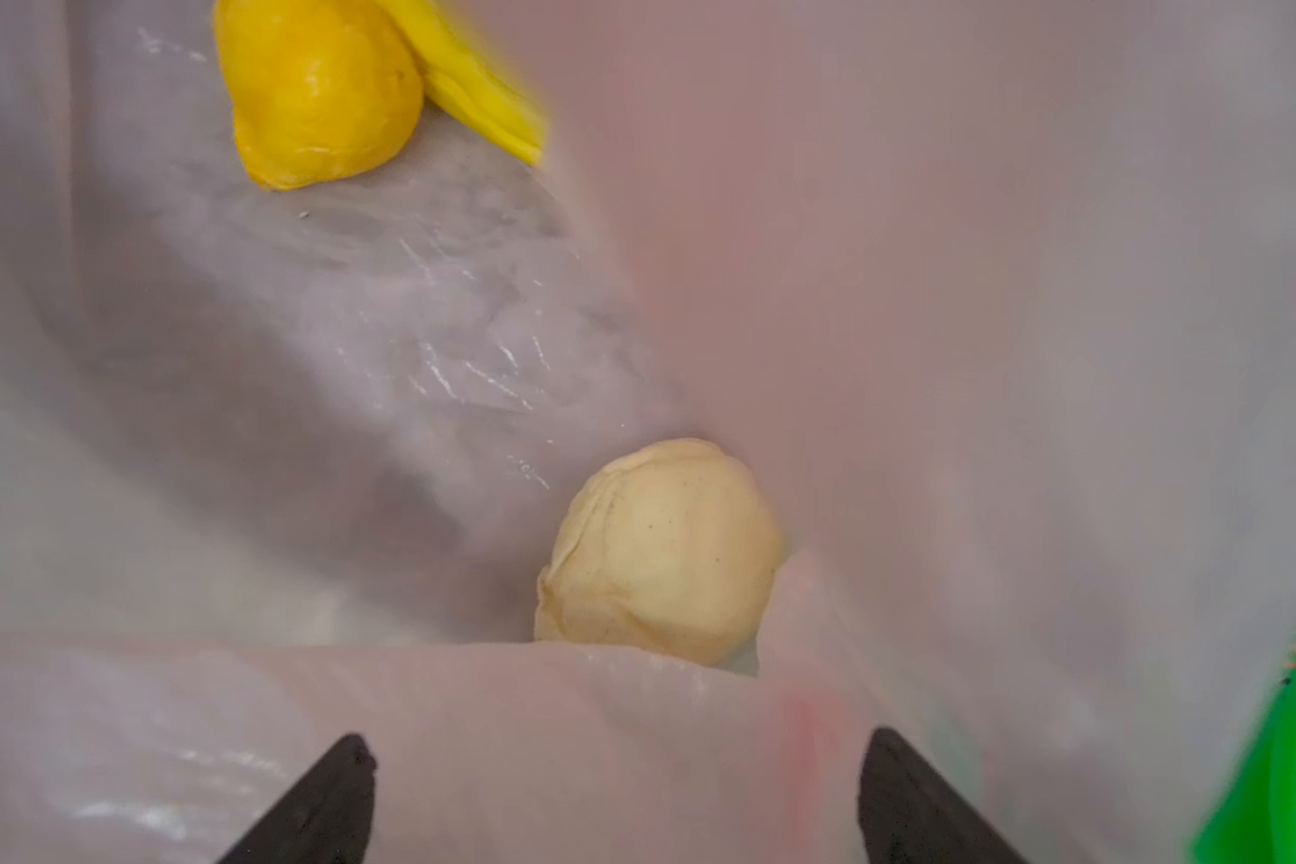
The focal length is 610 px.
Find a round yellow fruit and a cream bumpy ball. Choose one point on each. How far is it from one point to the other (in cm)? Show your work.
Round yellow fruit: at (317, 63), depth ≈ 17.0 cm
Cream bumpy ball: at (660, 574), depth ≈ 17.4 cm
Offset across the image ≈ 16.7 cm
Depth offset = 17.4 - 17.0 = 0.4 cm
Straight-line distance = sqrt(offset across the image^2 + depth offset^2) = sqrt(16.7^2 + 0.4^2) = 16.7 cm
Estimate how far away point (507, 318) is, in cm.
22.6
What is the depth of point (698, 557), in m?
0.175
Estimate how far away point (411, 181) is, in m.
0.219
